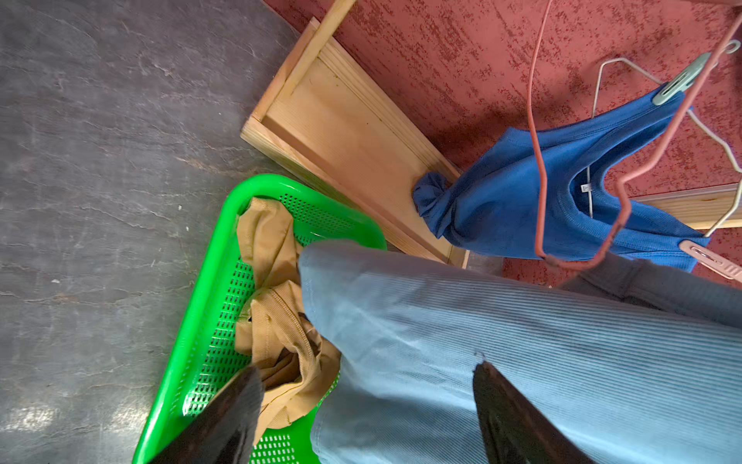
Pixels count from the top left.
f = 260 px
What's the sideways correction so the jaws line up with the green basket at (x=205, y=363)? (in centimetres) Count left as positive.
23.3
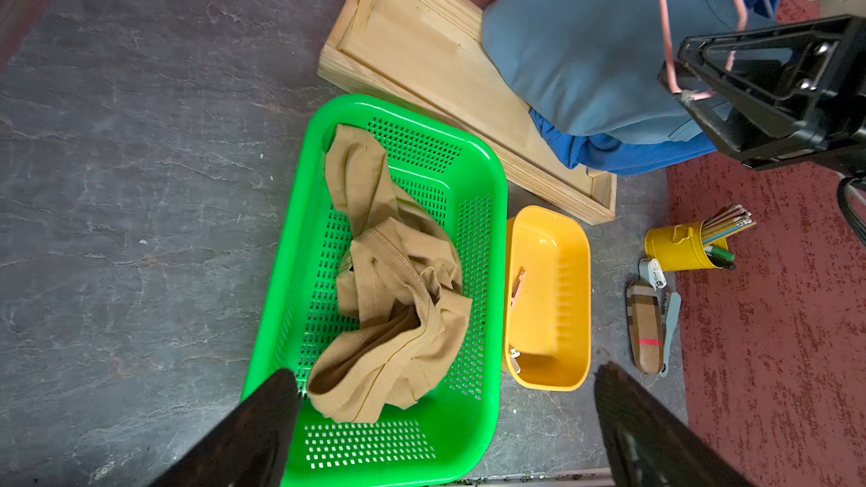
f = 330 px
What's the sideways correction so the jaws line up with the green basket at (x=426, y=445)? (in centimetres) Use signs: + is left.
2.3
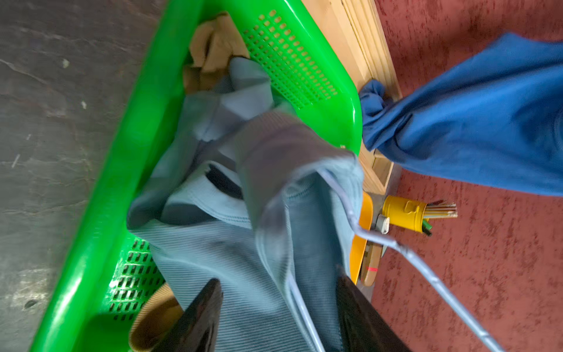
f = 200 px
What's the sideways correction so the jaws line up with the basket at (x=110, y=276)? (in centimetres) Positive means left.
15.8
